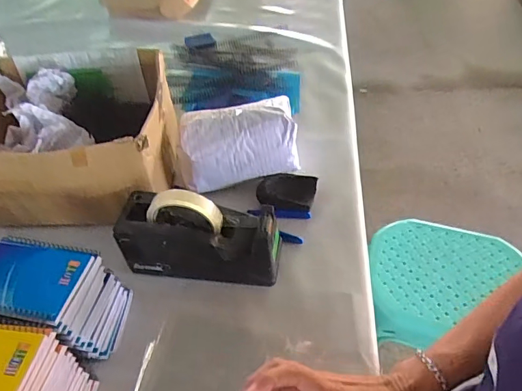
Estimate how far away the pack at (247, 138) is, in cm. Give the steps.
Edge pixels: (179, 155), (297, 135)
Real size ≈ 18.7 cm
Size in pixels = √((297 - 179)² + (155 - 135)²) = 120 px
Focal length ≈ 430 px
Distance = focal length · real size / size in pixels = 430 · 18.7 / 120 = 67.0 cm
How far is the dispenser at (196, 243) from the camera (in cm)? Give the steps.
Edge pixels: (112, 228), (281, 245)
Real size ≈ 22.1 cm
Size in pixels = √((281 - 112)² + (245 - 228)²) = 170 px
Distance = focal length · real size / size in pixels = 430 · 22.1 / 170 = 55.9 cm
